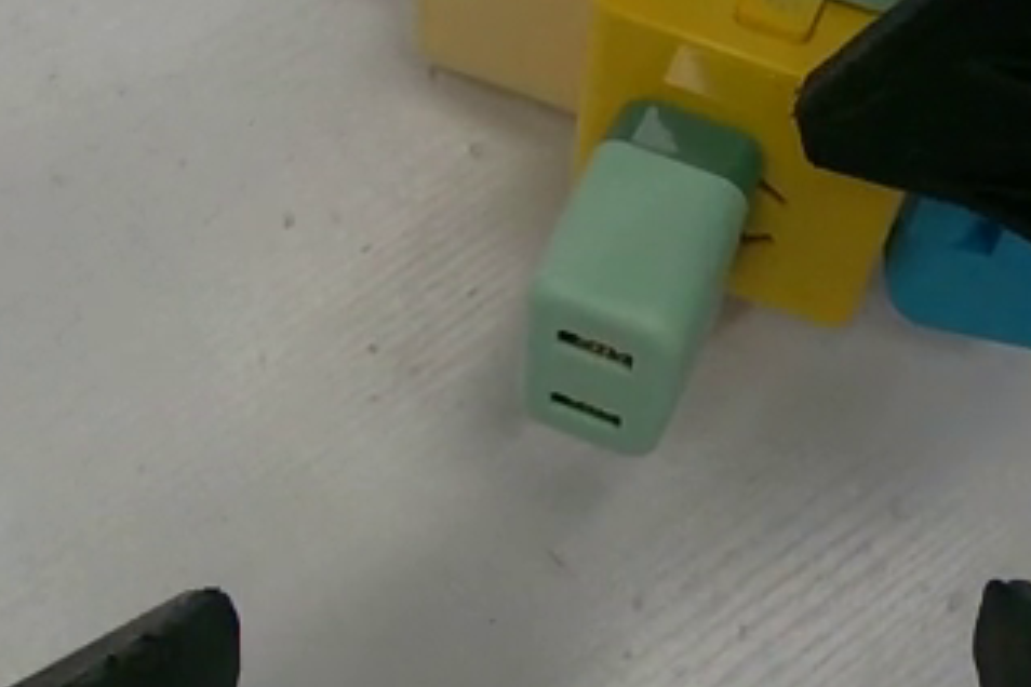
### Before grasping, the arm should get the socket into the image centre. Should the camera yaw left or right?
right

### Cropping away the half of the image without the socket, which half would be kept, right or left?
right

